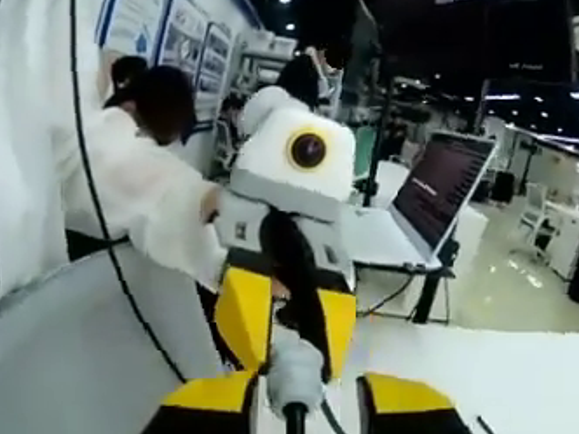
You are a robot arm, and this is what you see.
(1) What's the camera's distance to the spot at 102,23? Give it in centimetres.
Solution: In this image, the depth of the spot at 102,23 is roughly 162.6 cm.
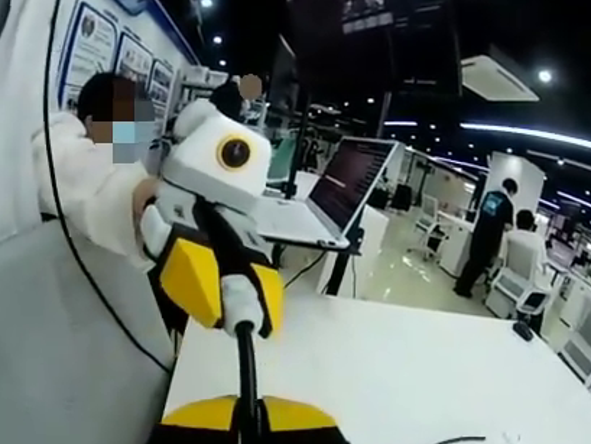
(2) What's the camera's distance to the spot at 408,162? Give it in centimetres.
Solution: In this image, the depth of the spot at 408,162 is roughly 514.2 cm.
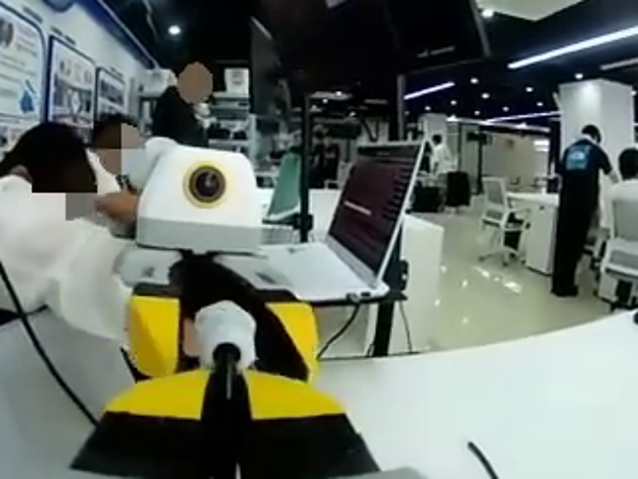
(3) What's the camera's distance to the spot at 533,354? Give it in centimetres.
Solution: In this image, the depth of the spot at 533,354 is roughly 73.8 cm.
